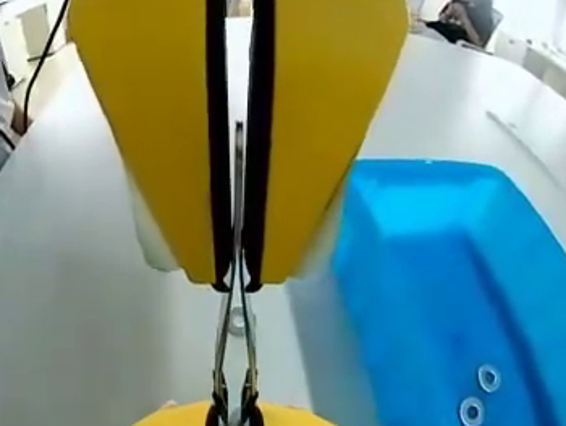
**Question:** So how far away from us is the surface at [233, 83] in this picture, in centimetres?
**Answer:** 36.3

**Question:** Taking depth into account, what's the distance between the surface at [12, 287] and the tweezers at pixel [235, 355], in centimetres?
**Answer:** 13.7

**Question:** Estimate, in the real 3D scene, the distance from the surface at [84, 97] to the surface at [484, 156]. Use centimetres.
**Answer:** 44.0

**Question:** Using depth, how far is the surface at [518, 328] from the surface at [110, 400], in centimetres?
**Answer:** 21.7

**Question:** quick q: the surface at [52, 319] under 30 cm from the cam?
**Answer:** Yes

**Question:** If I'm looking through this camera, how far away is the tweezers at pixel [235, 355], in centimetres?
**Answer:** 14.1

